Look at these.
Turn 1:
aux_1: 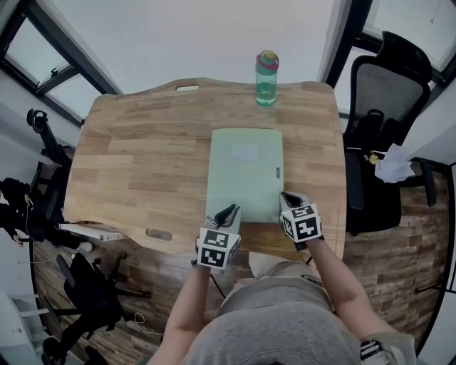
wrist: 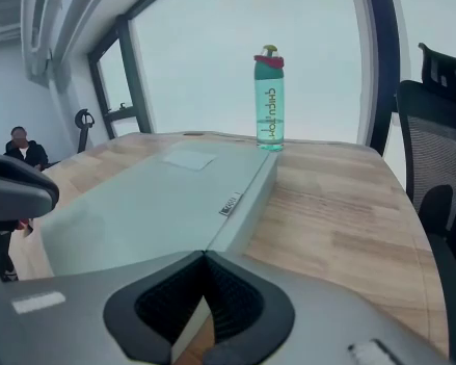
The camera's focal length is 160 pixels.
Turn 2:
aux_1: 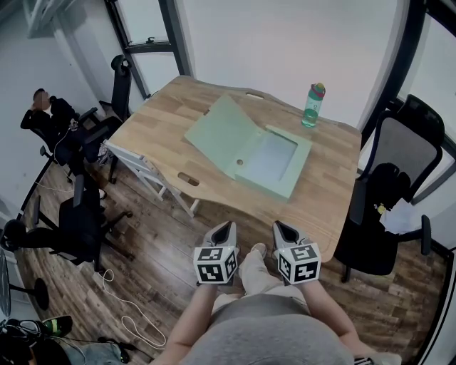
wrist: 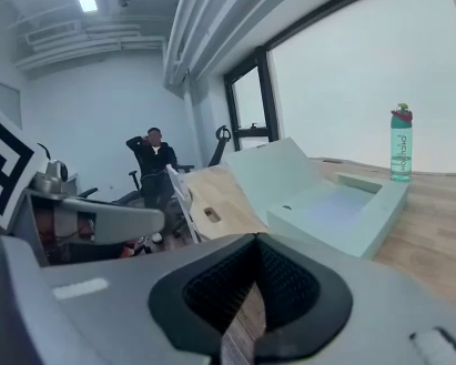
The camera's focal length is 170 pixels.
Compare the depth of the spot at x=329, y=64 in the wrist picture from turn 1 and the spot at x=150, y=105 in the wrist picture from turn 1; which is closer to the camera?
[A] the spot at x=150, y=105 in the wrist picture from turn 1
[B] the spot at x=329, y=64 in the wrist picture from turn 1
B
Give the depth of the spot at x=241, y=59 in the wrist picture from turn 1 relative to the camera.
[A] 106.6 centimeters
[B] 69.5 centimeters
B
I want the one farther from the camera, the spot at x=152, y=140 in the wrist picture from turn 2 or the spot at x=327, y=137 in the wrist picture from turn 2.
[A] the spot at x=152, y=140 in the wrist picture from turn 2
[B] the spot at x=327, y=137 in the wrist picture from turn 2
A
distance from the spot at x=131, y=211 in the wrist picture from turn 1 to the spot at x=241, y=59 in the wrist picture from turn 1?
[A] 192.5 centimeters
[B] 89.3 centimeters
B
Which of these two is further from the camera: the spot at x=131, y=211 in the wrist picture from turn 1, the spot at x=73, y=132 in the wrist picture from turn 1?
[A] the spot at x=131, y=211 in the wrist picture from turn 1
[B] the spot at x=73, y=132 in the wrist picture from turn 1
B
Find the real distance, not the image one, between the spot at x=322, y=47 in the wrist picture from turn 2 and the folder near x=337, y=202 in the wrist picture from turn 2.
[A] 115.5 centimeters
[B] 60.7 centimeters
A
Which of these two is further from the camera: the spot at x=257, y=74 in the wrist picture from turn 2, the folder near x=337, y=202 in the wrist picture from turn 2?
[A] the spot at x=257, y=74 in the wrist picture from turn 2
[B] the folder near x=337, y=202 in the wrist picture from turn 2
A
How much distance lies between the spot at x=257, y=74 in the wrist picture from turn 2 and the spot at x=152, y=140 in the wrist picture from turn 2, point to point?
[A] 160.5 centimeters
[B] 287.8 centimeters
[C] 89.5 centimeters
A
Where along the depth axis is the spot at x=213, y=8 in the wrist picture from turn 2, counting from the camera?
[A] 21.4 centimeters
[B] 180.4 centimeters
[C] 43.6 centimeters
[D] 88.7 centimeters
D
